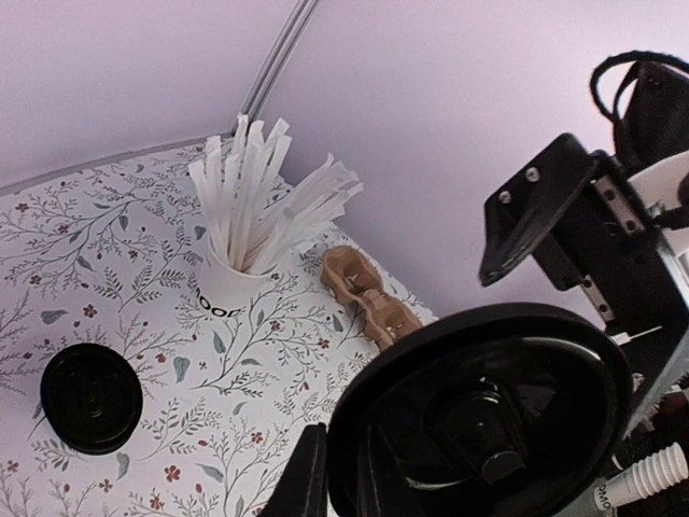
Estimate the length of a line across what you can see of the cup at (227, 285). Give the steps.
Real span: about 6.7 cm
Opposite edges: (199, 272), (250, 297)
Apparent span = sqrt((250 - 199)^2 + (297 - 272)^2) = 57 px
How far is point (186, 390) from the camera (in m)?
0.36
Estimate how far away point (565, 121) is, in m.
0.53
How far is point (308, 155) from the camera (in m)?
0.78
